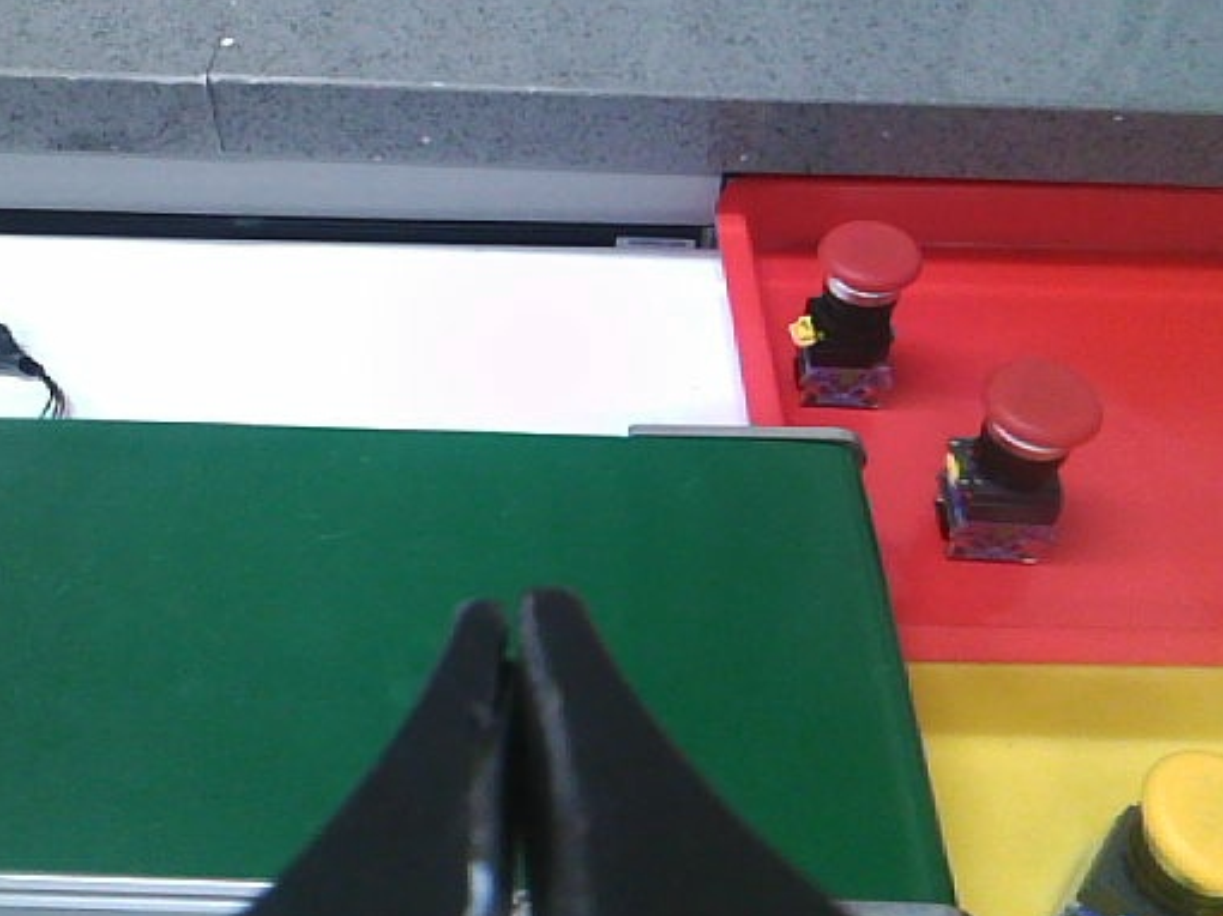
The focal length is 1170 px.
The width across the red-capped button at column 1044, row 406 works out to 0.034 m.
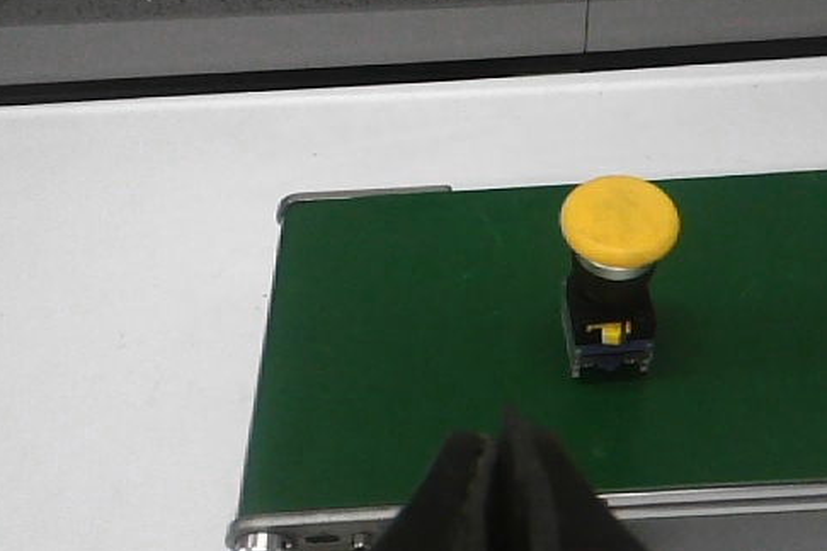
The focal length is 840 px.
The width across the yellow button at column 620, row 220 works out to 0.037 m.
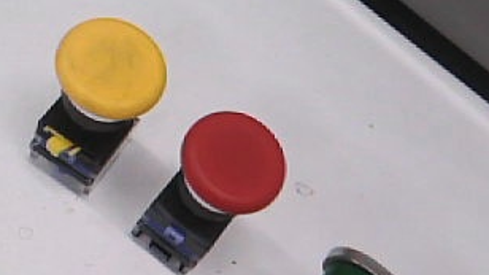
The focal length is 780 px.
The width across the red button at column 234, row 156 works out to 0.037 m.
